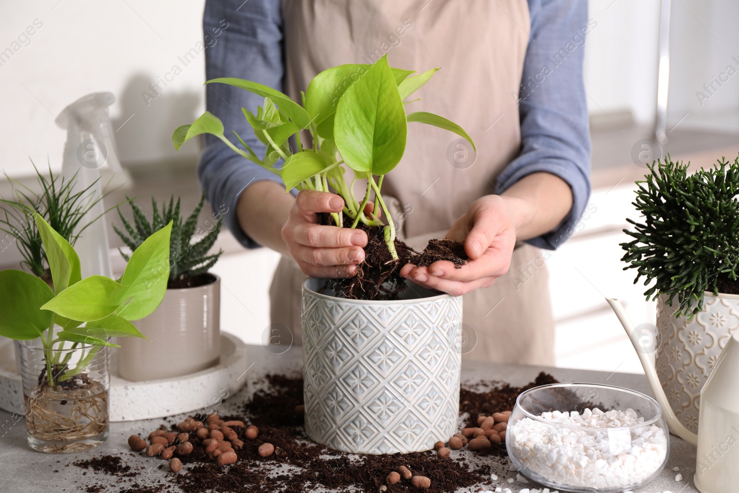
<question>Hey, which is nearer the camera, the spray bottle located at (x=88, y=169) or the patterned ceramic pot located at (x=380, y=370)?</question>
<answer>patterned ceramic pot</answer>
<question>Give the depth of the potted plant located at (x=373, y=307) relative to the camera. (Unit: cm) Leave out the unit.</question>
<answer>89.8</answer>
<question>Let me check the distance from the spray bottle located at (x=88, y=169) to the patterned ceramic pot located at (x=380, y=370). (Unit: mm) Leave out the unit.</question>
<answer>437</answer>
